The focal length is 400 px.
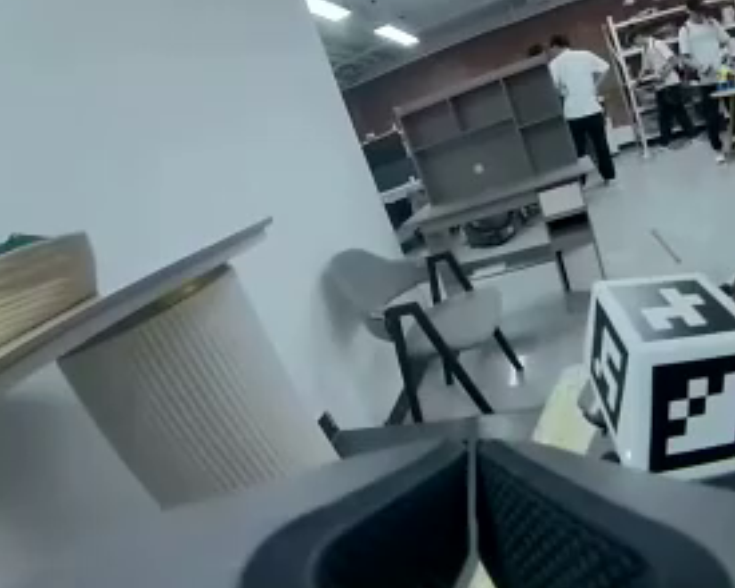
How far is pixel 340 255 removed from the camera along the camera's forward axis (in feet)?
5.20

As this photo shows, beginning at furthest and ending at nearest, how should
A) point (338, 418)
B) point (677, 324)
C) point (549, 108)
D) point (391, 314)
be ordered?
point (549, 108) > point (338, 418) > point (391, 314) > point (677, 324)

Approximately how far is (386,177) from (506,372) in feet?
9.33

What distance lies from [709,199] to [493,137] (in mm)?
1852

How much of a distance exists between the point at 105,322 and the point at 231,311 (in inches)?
8.15

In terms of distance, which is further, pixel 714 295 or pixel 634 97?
pixel 634 97

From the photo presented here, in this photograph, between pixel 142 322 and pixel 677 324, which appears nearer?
pixel 677 324

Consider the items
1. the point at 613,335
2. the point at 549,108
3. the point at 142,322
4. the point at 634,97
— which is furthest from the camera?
the point at 634,97

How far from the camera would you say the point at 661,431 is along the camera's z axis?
13.6 cm

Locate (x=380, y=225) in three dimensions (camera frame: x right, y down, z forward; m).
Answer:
(0.063, -0.352, 2.070)

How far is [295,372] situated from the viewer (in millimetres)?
1329

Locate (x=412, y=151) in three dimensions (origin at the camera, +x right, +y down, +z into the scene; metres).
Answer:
(0.244, -0.824, 2.210)

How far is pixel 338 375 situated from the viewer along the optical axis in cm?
150.9

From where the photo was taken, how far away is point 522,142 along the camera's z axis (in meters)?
1.92

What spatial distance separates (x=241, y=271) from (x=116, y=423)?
773mm

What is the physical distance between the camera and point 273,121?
1478 millimetres

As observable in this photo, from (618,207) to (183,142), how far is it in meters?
3.18

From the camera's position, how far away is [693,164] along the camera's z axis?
2.91 m

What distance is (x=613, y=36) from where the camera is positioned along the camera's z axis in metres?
3.41

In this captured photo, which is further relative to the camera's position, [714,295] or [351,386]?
[351,386]

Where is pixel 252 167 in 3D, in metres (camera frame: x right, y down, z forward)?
(-0.402, -0.422, 1.340)

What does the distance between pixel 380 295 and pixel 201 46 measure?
110.5 cm

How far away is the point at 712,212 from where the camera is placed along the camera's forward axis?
2049 mm
